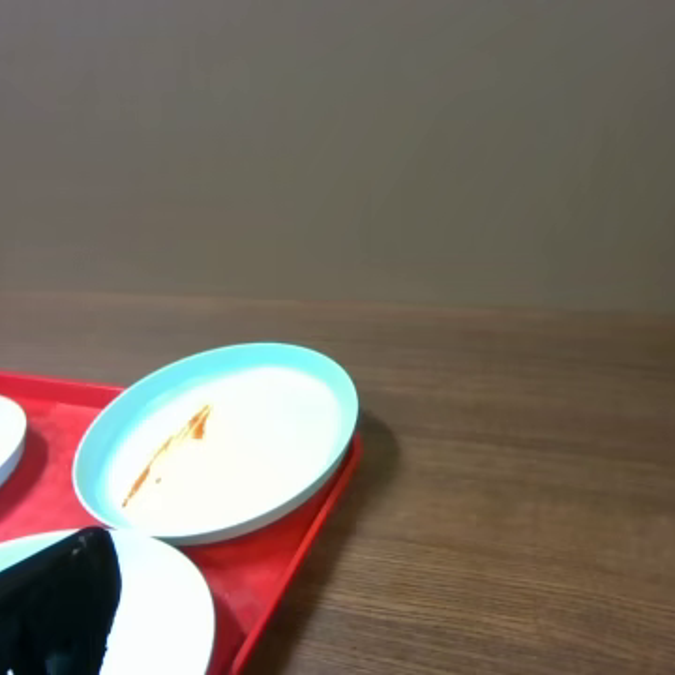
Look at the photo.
(1) Lining up with the red tray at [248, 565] — what's the left/right and up/down move for the gripper?
Solution: It needs 8.8 centimeters left and 17.6 centimeters down.
(2) Along the viewing direction, how far away is the plate at [194, 490]?
Solution: Maybe 37.5 centimeters.
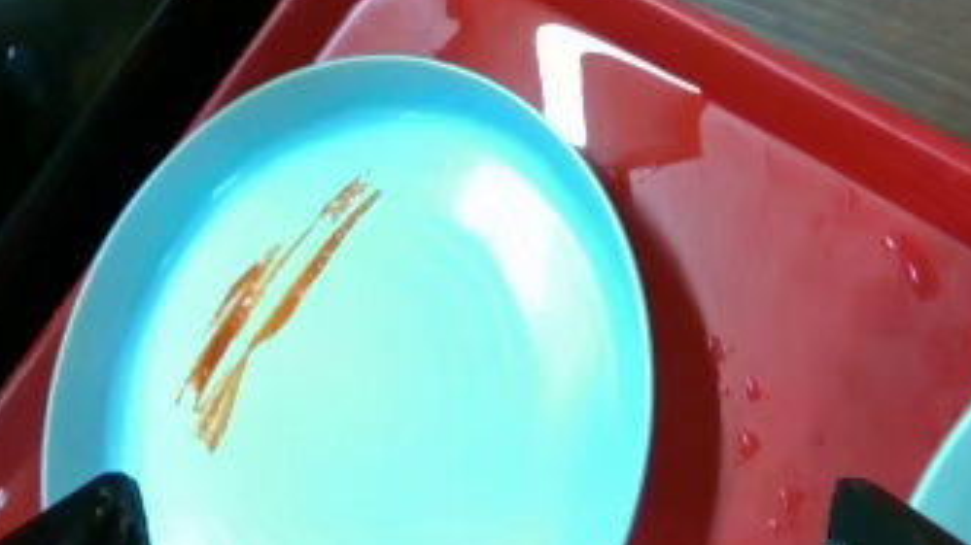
(3) Along the viewing direction, how far away is the plate at [354, 371]?
Solution: Maybe 25.4 centimeters.
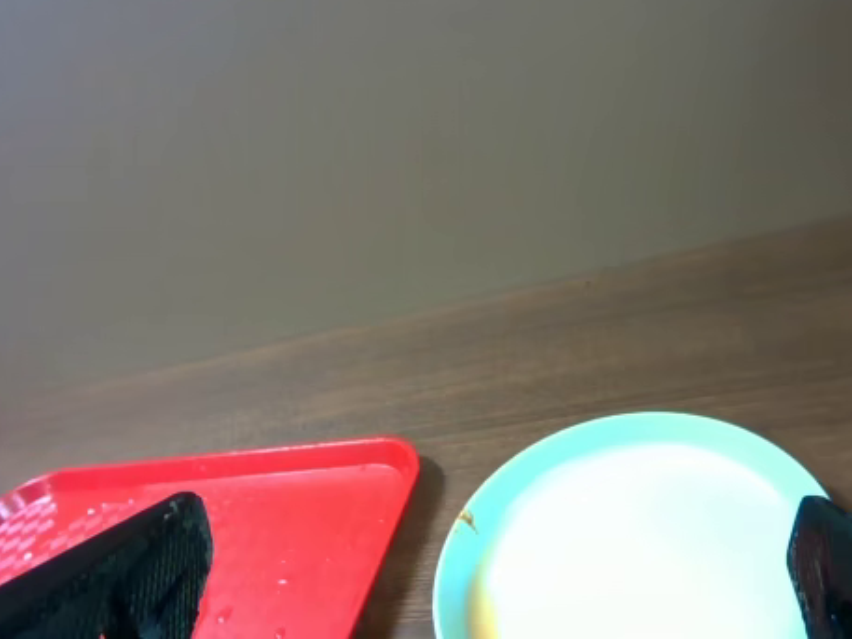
(4) Along the viewing direction, how far away is the red tray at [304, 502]?
Solution: Maybe 41.1 centimeters.
